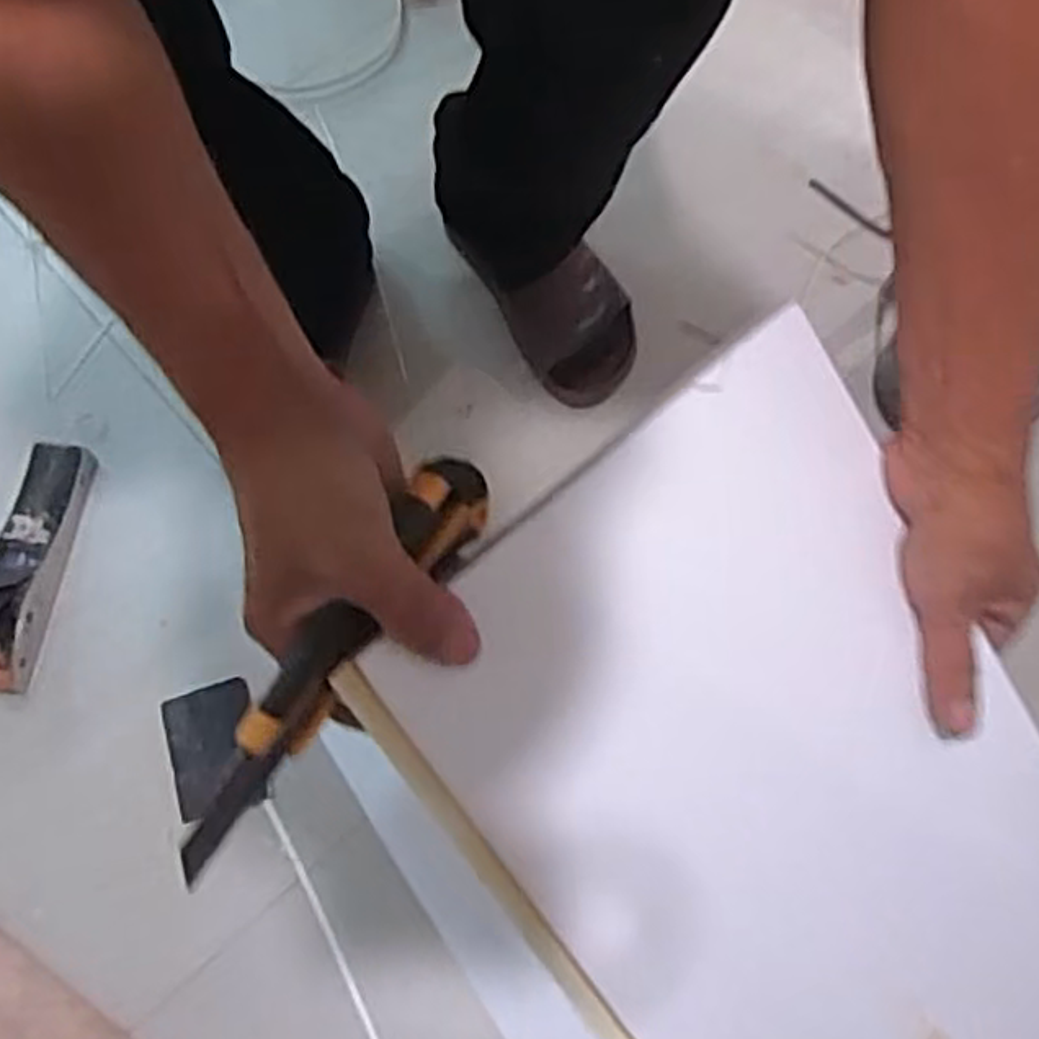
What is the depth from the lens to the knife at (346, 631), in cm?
38.2
